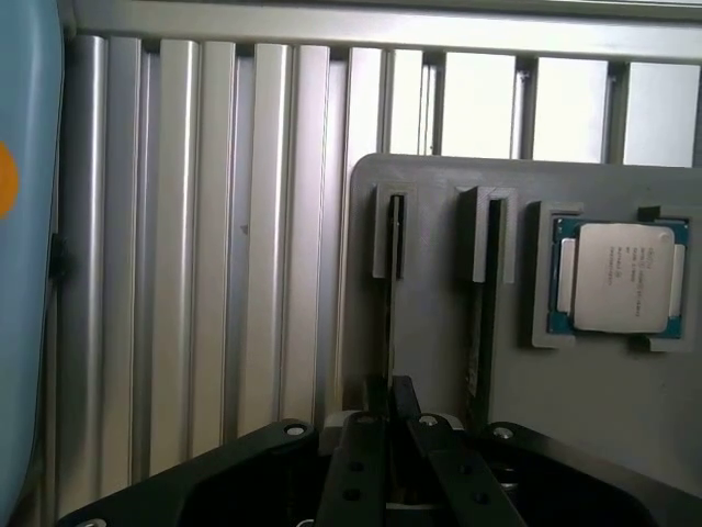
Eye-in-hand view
Question: At what distance from the camera does the processor chip seen at (620, 273) appear?
A: 5.7 cm B: 16.5 cm C: 9.7 cm D: 28.0 cm
Answer: B

Question: Give the depth of the grey holder seen at (440, 361) relative to the camera.
A: 18.2 cm B: 5.3 cm C: 9.8 cm
Answer: A

Question: depth from camera for the spot at (676, 399)
A: 18.1 cm B: 57.3 cm C: 10.2 cm D: 32.2 cm
Answer: A

Question: How far would I have to move to get from the grey holder seen at (440, 361) to the processor chip seen at (620, 273) in a straight line?
A: 7.8 cm B: 4.7 cm
Answer: A

Question: Any idea how far the spot at (94, 200) is from the spot at (296, 191)?
A: 18.9 cm B: 8.7 cm
Answer: B

Question: Tell me how far into the scene the spot at (296, 191) sits, measured from the camera.
A: 18.5 cm B: 34.9 cm
Answer: A

Question: In this image, is the spot at (206, 280) over 50 cm away from the camera?
A: Yes B: No
Answer: B

